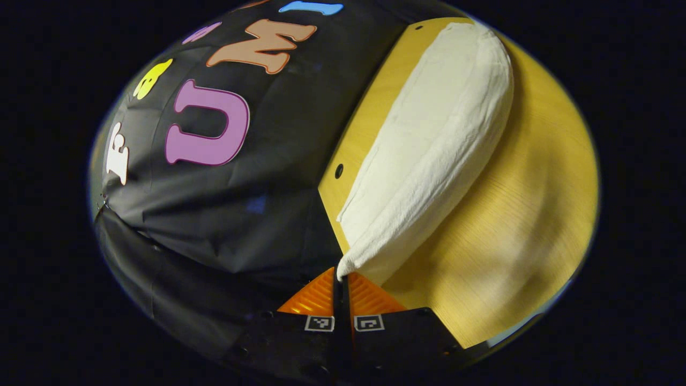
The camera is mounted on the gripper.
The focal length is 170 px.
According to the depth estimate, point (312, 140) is 574 mm from the camera.
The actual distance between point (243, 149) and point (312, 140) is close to 246 mm.
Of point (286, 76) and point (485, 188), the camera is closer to point (485, 188).
